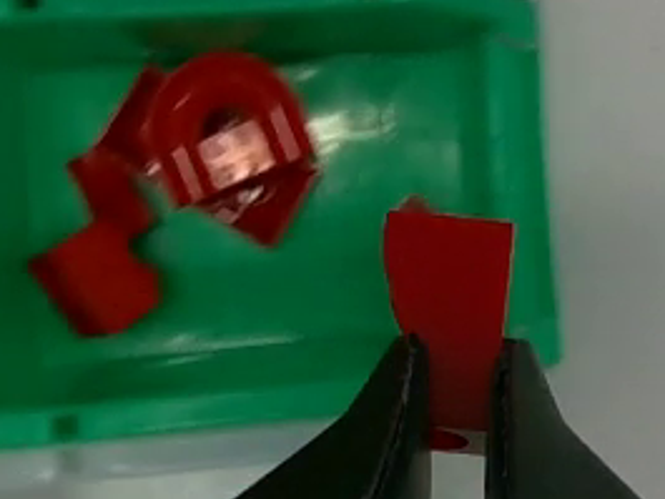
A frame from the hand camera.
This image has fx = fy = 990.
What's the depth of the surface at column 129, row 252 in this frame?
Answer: 315mm.
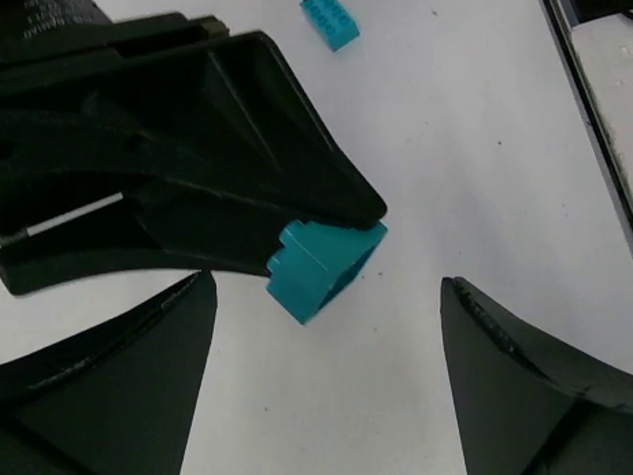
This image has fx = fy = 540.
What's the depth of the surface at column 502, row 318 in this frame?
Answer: 109mm.
